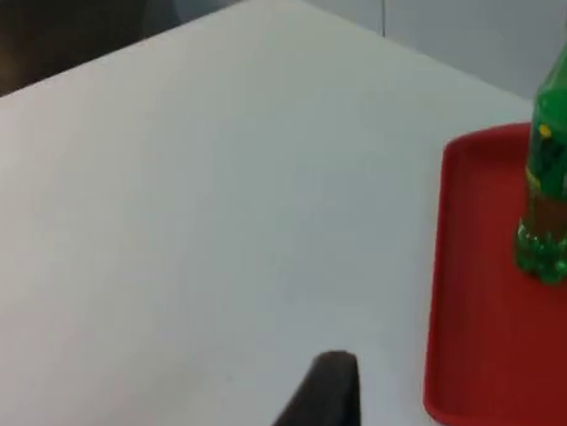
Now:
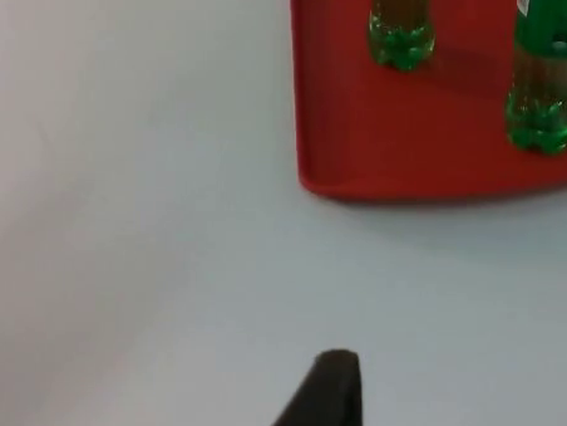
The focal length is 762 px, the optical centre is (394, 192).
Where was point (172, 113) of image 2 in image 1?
[308, 289]
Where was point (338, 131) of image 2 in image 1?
[469, 343]
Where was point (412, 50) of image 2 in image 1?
[558, 265]
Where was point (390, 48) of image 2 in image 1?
[535, 257]
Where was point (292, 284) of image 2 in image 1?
out of view
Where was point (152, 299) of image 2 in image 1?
out of view
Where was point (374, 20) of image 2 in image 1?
[523, 229]
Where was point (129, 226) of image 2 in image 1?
[246, 416]
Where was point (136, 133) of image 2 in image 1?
[270, 306]
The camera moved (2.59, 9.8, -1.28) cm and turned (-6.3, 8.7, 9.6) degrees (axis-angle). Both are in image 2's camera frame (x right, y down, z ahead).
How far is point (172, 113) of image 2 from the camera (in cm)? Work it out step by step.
Same point in image 1: (308, 289)
Lens distortion: small
With the camera's turn undone = (308, 289) rotated by (6.3, -8.7, -9.6) degrees = (201, 229)
Parallax in y = 229 - 113 = 116 px
Pixels from centre = 229 - 192 = 37 px
Depth = (focal length * move down - pixels from centre * move ahead) / parallax = (762 * 9.8 - 37 * (-1.28)) / 116 = (7467.6 - (-47.36)) / 116 = 7514.96 / 116 = 64.8 cm
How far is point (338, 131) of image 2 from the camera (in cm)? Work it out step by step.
Same point in image 1: (469, 343)
Lens distortion: small
With the camera's turn undone = (469, 343) rotated by (6.3, -8.7, -9.6) degrees = (370, 252)
Parallax in y = 252 - 131 = 121 px
Pixels from centre = 252 - 192 = 60 px
Depth = (focal length * move down - pixels from centre * move ahead) / parallax = (762 * 9.8 - 60 * (-1.28)) / 121 = (7467.6 - (-76.8)) / 121 = 7544.4 / 121 = 62.4 cm
